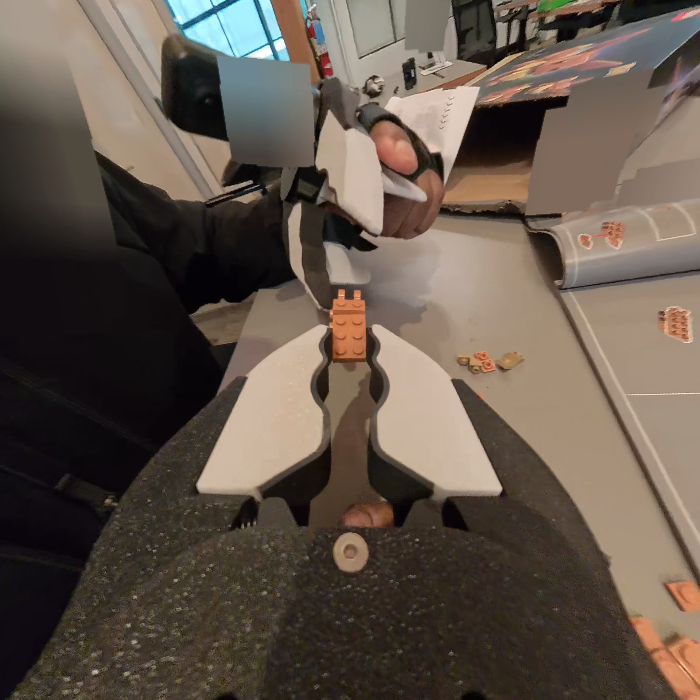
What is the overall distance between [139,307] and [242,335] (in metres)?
0.094

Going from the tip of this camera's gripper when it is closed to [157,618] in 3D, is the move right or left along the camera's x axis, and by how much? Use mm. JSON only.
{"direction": "left", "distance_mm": 27}

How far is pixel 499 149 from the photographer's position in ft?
1.413

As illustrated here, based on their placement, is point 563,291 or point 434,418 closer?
point 434,418

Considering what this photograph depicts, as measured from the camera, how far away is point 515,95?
32.9cm

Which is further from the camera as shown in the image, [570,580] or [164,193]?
[164,193]

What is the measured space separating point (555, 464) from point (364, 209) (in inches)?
6.18

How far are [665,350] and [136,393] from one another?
34.9cm

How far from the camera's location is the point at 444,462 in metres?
0.069

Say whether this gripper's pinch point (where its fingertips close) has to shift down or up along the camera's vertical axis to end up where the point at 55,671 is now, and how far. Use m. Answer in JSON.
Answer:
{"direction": "down", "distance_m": 0.054}

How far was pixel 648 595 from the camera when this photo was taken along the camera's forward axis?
0.111 metres

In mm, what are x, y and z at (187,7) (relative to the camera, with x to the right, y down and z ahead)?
(-2099, -4442, 3805)

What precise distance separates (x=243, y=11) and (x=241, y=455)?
20.024 feet

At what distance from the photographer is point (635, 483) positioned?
13.4 centimetres

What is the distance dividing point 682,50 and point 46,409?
60.7 centimetres

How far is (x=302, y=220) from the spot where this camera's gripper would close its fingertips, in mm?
95

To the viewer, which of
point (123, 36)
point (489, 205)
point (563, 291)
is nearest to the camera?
point (563, 291)

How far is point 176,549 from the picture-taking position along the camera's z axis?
0.053 meters

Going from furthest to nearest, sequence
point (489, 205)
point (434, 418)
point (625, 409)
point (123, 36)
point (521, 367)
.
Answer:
point (123, 36)
point (489, 205)
point (521, 367)
point (625, 409)
point (434, 418)

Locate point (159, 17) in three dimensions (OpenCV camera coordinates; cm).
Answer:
(-183.0, -318.6, 281.6)

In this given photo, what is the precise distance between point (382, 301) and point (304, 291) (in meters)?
0.108

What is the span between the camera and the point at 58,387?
0.597 feet

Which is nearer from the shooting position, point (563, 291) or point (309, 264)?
point (309, 264)

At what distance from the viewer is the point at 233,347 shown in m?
0.473

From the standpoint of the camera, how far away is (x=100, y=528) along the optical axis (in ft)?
0.567

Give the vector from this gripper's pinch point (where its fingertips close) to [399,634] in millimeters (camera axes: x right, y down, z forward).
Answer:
(7, 50, -103)

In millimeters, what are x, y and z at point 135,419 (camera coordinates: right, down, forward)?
(-158, 51, 216)
